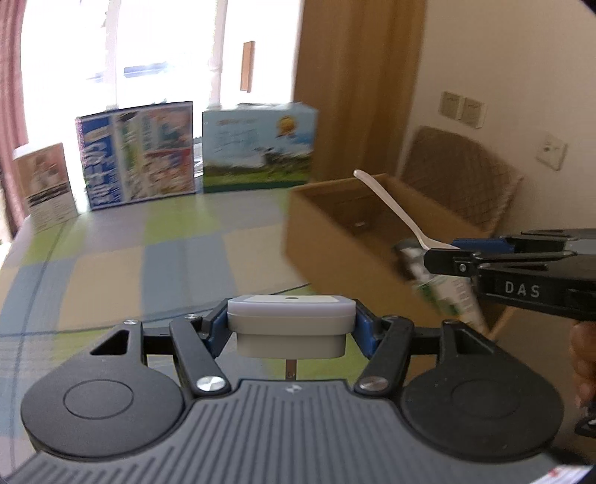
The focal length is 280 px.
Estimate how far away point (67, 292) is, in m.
0.335
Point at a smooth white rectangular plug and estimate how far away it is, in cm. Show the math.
Position in the image: (291, 323)
Endpoints: (236, 336), (346, 338)
Size in the image = sqrt((346 - 236)**2 + (338 - 336)**2) = 110 px
Real size ~ 5.1 cm
Distance = focal length * real size / size in the image = 280 * 5.1 / 110 = 13.0 cm
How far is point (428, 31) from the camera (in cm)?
70.1
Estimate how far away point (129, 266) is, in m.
0.409
